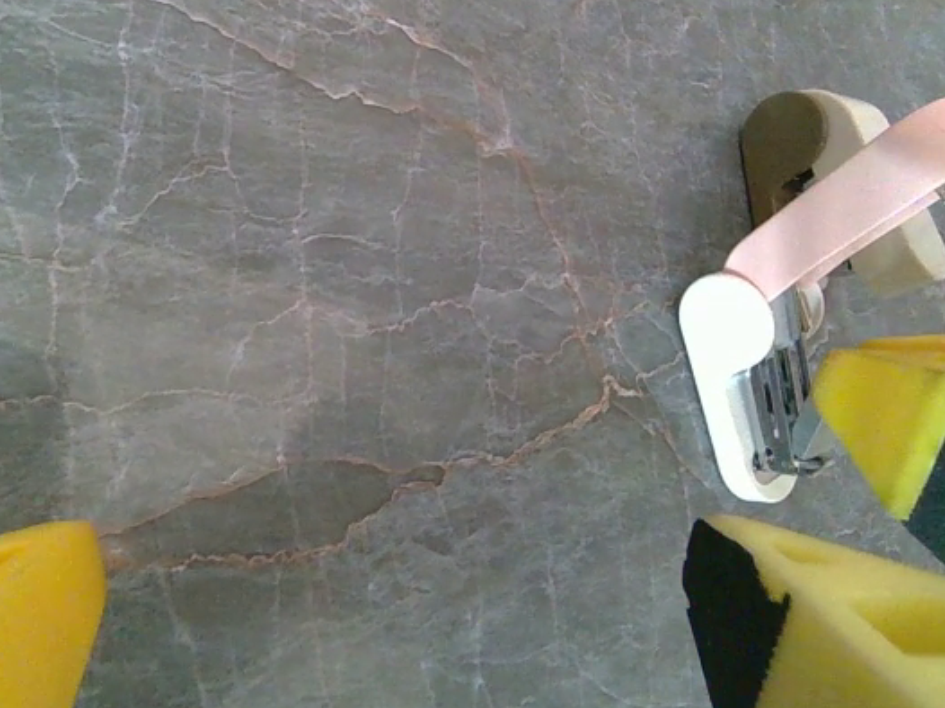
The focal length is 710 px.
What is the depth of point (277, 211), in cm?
14.1
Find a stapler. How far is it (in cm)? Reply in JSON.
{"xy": [832, 198], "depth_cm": 16.3}
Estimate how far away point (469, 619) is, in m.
0.149
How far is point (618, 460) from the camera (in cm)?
17.7
